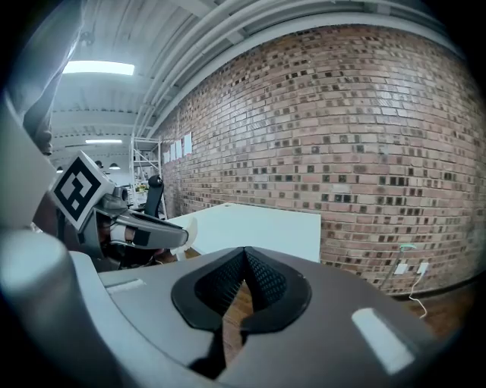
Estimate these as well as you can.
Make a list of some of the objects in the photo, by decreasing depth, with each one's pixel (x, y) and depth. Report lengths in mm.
1. white metal shelf rack: [145, 154], 2361 mm
2. white paper sheet: [166, 155], 1966 mm
3. white paper sheet: [178, 147], 1622 mm
4. white paper sheet: [187, 145], 1446 mm
5. black office chair: [155, 192], 1381 mm

